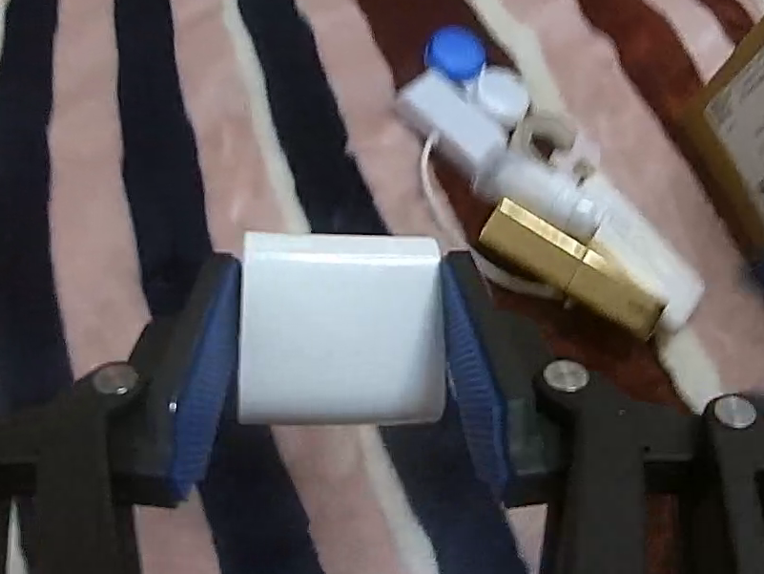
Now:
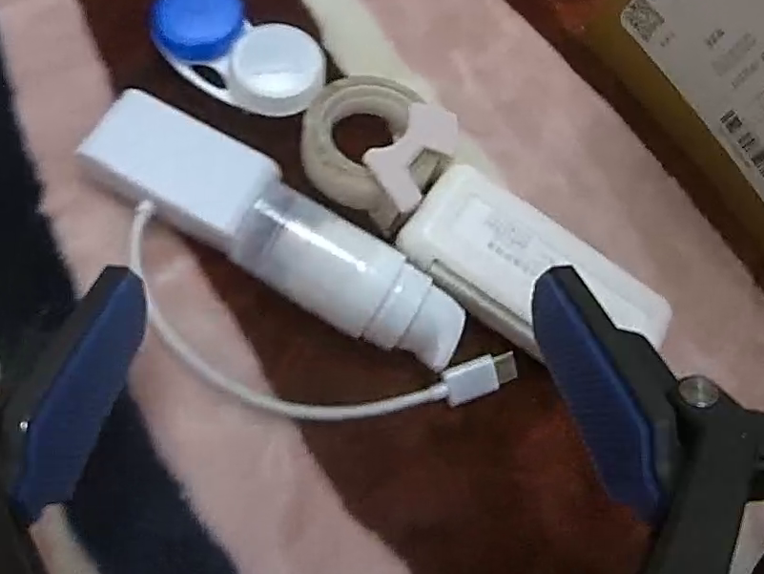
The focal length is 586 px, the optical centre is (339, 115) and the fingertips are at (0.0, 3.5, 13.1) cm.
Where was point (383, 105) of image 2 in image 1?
[558, 133]
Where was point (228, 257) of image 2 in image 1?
[468, 186]
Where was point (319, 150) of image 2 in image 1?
[521, 147]
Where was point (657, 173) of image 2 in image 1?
[710, 213]
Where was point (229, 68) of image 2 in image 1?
[474, 89]
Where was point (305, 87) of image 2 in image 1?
[517, 111]
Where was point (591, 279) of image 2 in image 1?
[662, 260]
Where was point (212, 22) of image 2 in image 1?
[466, 58]
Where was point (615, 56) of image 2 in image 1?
[697, 134]
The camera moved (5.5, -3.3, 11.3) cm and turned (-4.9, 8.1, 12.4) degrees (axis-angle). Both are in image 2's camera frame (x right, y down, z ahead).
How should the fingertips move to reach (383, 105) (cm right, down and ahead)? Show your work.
Match in image 1: (558, 133)
Lens distortion: too large to triangulate
Depth by eye ≈ 18.5 cm
Right of the camera = (x - centre x) · depth / focal length = (383 - 339) · 18.5 / 586 = 1.4 cm
Down from the camera = (y - centre y) · depth / focal length = (105 - 115) · 18.5 / 586 = -0.3 cm
Offset = (right, down, depth) - fingertips = (1.4, -0.3, 18.5) - (0.0, 3.5, 13.1) = (1.4, -3.8, 5.4) cm
If I closed now, would that point be between the fingertips? no
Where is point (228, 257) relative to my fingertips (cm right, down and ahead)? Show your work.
Match in image 1: (468, 186)
Lens distortion: small
Without the rotation = (468, 186) rotated by (4.9, -8.1, -12.4) degrees = (390, 115)
Disparity in x = 390 - 228 = 162 px
Pixels from centre = 390 - 339 = 51 px
Depth = (focal length · move right - pixels from centre · move ahead) / disparity = (586 · 5.5 - 51 · 11.3) / 162 = (3223 - 576.3) / 162 = 2646.7 / 162 = 16.3 cm
Right of the camera ≈ -3.2 cm
Down from the camera ≈ 4.1 cm
Offset = (right, down, depth) - fingertips = (-3.2, 4.1, 16.3) - (0.0, 3.5, 13.1) = (-3.2, 0.6, 3.2) cm
If I closed now, would that point be between the fingertips? no
